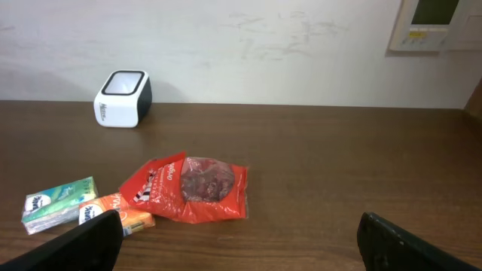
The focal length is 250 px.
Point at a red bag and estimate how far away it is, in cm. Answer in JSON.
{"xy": [188, 189], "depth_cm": 30.8}
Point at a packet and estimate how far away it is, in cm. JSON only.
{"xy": [138, 219], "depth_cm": 27.9}
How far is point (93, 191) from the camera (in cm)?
31.0
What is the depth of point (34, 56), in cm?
58.5
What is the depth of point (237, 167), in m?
0.351
